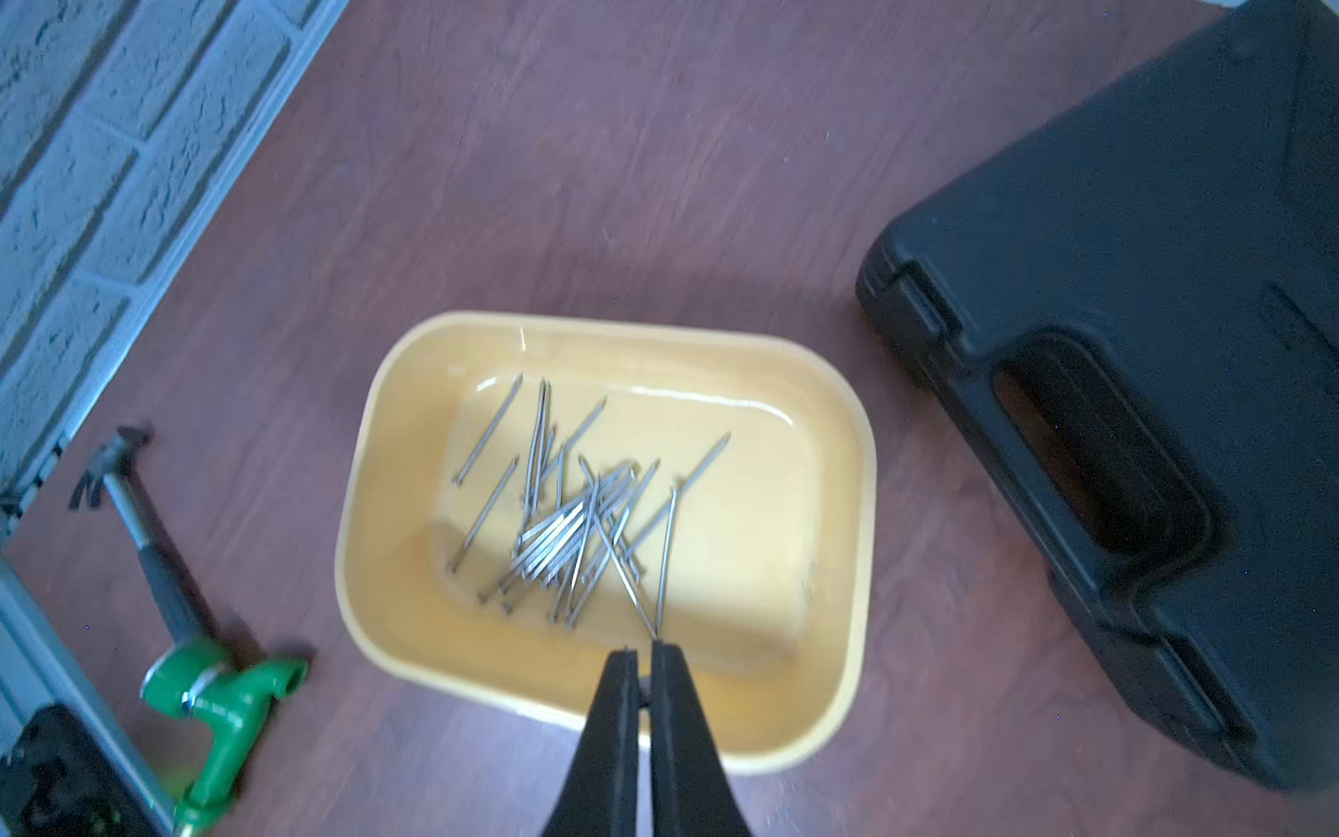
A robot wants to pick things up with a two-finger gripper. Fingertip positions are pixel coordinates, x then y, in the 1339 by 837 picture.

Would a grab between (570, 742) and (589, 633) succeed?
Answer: Yes

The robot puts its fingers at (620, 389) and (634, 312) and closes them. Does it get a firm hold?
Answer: Yes

